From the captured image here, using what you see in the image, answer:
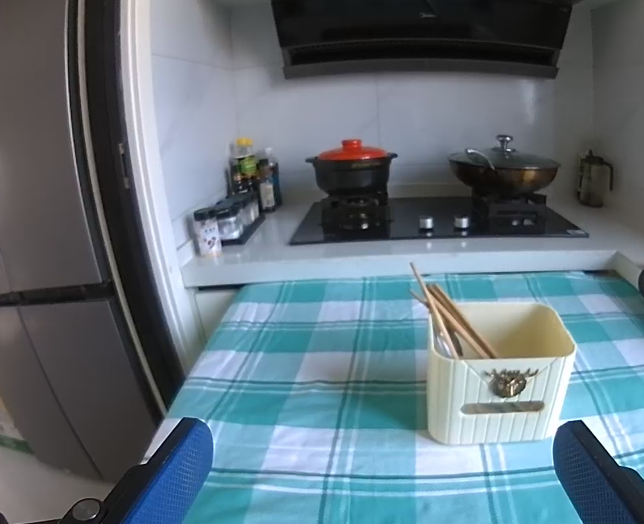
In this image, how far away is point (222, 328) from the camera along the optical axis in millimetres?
756

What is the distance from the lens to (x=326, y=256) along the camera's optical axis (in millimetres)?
892

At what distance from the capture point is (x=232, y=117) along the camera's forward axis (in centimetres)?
131.5

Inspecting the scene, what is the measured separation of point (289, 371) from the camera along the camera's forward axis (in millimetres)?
602

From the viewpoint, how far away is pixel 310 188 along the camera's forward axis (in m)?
1.415

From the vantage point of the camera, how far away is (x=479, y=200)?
42.86 inches

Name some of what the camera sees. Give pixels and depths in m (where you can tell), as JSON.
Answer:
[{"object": "cream ribbed utensil box", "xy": [500, 377], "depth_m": 0.373}, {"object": "red-lidded pot", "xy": [352, 170], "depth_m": 1.046}, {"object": "wok", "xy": [506, 170], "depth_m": 0.924}, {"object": "stove", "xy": [438, 216]}, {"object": "fridge", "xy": [13, 226]}, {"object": "teal checked tablecloth", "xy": [372, 502], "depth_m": 0.364}]

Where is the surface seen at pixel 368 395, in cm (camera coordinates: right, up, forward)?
(6.2, -18.1, 53.1)

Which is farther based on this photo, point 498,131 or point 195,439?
point 498,131

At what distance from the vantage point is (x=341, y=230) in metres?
1.049

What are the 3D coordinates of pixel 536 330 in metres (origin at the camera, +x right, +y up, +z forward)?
(0.270, -0.083, 0.462)

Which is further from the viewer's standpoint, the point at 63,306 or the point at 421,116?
the point at 421,116

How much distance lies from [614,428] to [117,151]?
3.233ft

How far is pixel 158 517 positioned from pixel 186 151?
1.011 metres

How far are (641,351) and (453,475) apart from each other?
1.360ft

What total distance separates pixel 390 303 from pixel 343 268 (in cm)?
15.4

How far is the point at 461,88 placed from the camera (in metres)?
1.227

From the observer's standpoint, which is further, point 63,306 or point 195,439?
point 63,306
